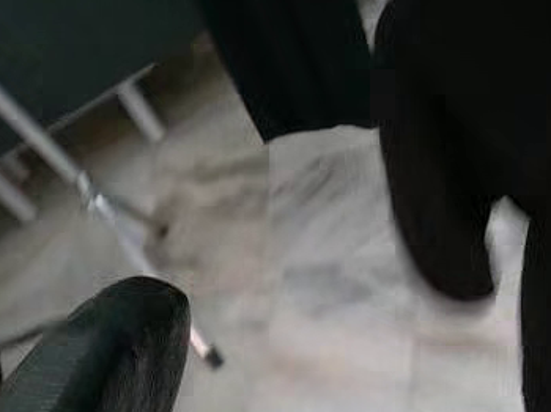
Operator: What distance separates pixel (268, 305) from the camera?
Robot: 114.1 centimetres
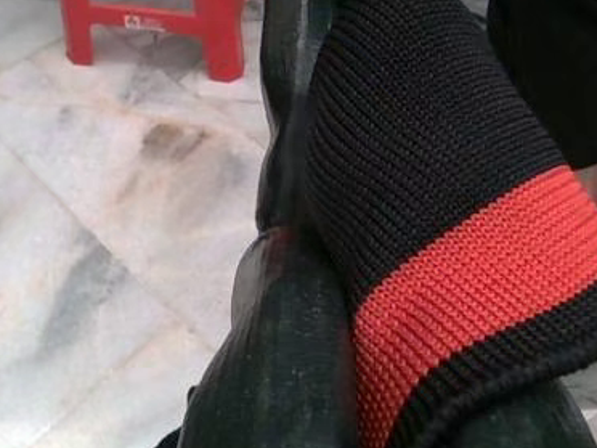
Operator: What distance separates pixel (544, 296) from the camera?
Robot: 5.9 centimetres
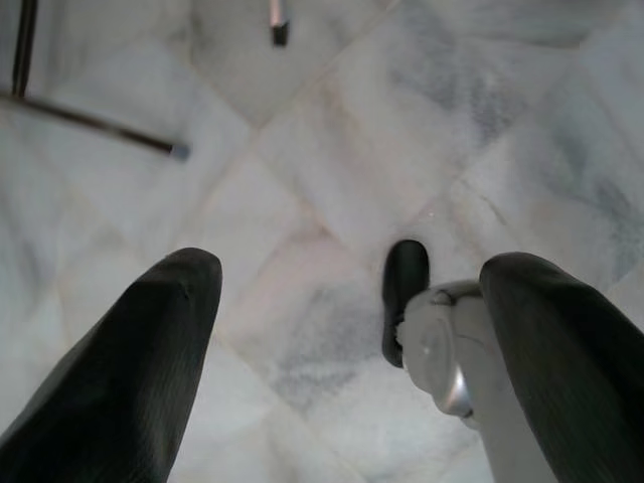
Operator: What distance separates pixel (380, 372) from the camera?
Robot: 64.0 centimetres
